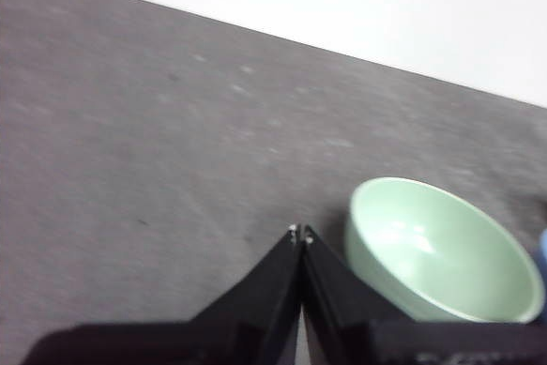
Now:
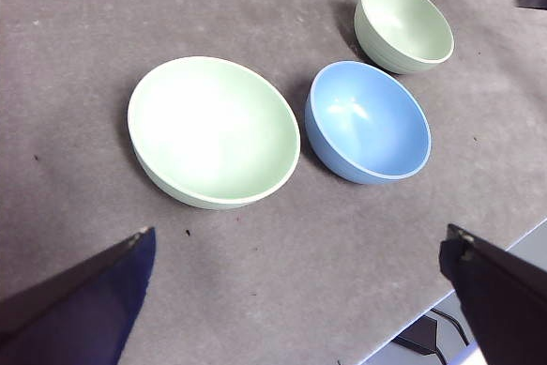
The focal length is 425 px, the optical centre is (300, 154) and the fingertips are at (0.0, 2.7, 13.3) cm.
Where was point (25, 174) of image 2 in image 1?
[236, 249]
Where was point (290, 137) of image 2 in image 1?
[523, 281]
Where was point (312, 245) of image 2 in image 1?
out of view
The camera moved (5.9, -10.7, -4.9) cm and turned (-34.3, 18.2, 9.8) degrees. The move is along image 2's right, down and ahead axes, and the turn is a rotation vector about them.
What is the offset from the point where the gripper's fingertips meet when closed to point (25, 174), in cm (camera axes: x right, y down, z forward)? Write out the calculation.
Match in image 1: (236, 249)
Lens distortion: small
Without the rotation = (236, 249) rotated by (34.3, -18.2, -9.8) degrees = (72, 5)
Shift in y = 5 - 174 = -169 px
Pixels from centre = 5 - 154 = -149 px
Depth = (focal length * move down - pixels from centre * move ahead) / shift = (425 * (-10.7) - (-149) * (-4.9)) / (-169) = (-4547.5 - 730.1) / (-169) = -5277.6 / (-169) = 31.2 cm
Right of the camera ≈ -20.0 cm
Down from the camera ≈ 1.5 cm
Offset = (right, down, depth) - fingertips = (-20.0, 1.5, 31.2) - (0.0, 2.7, 13.3) = (-20.0, -1.2, 17.9) cm
Between the fingers? no
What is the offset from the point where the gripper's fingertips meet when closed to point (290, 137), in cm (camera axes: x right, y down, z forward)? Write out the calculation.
Match in image 1: (523, 281)
Lens distortion: small
Without the rotation = (523, 281) rotated by (34.3, -18.2, -9.8) degrees = (367, -8)
Shift in y = -8 - 137 = -145 px
Pixels from centre = -8 - 154 = -162 px
Depth = (focal length * move down - pixels from centre * move ahead) / shift = (425 * (-10.7) - (-162) * (-4.9)) / (-145) = (-4547.5 - 793.8) / (-145) = -5341.3 / (-145) = 36.8 cm
Right of the camera = (x - centre x) * depth / focal length = (290 - 300) * 36.8 / 425 = -0.9 cm
Down from the camera = (y - centre y) * depth / focal length = (137 - 154) * 36.8 / 425 = -1.5 cm
Offset = (right, down, depth) - fingertips = (-0.9, -1.5, 36.8) - (0.0, 2.7, 13.3) = (-0.9, -4.2, 23.5) cm
Between the fingers? no
